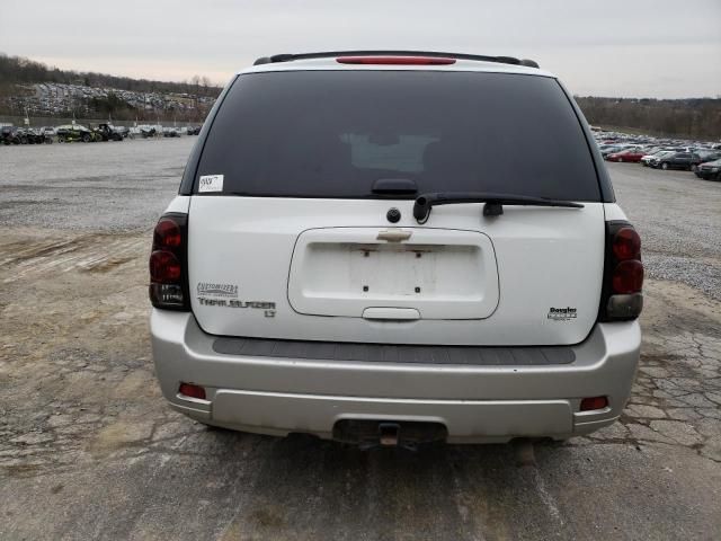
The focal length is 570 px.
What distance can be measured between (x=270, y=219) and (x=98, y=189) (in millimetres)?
15499

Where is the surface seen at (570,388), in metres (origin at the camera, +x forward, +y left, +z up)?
(2.24, -0.83, -0.46)

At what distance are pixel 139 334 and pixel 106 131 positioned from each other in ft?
211

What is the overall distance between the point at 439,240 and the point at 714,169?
3674cm

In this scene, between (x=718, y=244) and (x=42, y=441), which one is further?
(x=718, y=244)

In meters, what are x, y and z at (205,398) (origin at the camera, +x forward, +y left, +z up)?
(2.35, 0.64, -0.53)

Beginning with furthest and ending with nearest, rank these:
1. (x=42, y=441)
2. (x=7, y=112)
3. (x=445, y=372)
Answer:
(x=7, y=112) > (x=42, y=441) > (x=445, y=372)

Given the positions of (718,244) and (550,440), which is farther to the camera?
(718,244)

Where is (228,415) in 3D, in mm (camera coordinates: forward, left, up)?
(2340, 543, -594)

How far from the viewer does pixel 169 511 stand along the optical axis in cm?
263

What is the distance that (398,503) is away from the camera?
2719 mm

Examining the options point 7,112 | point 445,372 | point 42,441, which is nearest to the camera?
point 445,372

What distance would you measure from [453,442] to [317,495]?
82 centimetres

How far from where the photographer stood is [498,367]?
2215mm

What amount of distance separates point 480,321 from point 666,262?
7.34m

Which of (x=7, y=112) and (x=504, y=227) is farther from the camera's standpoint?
(x=7, y=112)

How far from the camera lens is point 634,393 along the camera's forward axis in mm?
3955

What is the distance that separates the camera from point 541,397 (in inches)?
87.9

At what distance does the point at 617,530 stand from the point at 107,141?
66990 mm

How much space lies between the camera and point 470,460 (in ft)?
10.2

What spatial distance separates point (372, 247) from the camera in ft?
7.55

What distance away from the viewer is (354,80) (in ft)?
8.48

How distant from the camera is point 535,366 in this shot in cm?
223
